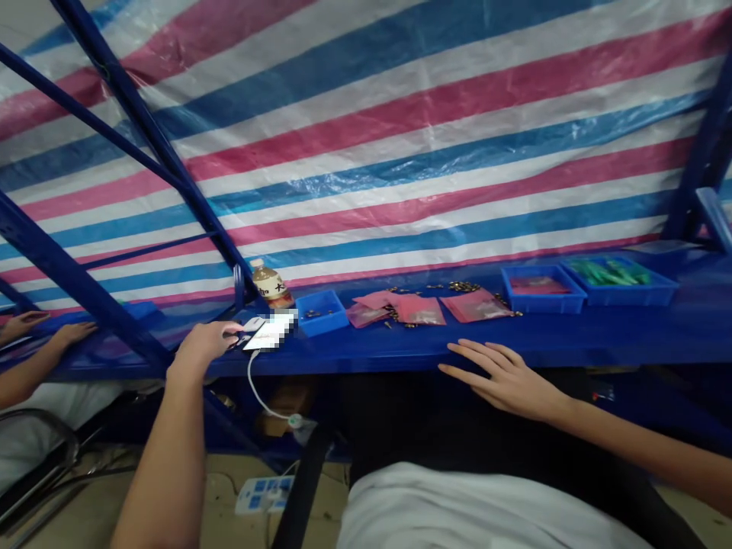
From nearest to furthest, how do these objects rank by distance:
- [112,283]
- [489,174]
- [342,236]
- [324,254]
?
[489,174]
[342,236]
[324,254]
[112,283]

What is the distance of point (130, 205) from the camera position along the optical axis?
745mm

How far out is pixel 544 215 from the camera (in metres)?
0.630

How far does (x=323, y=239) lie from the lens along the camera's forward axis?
2.357 ft

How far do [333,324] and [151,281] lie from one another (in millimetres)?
816

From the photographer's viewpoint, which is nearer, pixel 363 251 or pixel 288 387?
pixel 363 251

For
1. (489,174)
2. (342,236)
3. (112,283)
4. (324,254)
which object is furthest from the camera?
(112,283)

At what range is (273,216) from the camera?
2.298 feet

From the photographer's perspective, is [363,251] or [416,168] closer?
[416,168]

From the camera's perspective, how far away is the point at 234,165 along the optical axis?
63.0 cm

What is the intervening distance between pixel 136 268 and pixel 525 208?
124.7cm

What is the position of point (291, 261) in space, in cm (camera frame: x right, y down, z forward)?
(-25.1, -5.8, 78.5)

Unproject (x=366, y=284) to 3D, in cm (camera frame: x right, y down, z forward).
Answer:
(0.1, 4.4, 77.5)

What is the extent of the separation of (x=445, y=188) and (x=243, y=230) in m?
0.599

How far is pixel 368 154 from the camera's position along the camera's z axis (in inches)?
22.56

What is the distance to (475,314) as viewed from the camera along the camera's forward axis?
1.441ft

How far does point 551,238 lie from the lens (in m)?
0.648

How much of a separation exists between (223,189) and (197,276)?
39.5 centimetres

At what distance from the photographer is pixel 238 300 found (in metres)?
0.733

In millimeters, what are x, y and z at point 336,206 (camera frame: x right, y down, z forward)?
(-80, -243, 642)

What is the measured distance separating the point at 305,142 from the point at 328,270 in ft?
1.485

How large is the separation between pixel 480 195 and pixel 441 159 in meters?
0.145
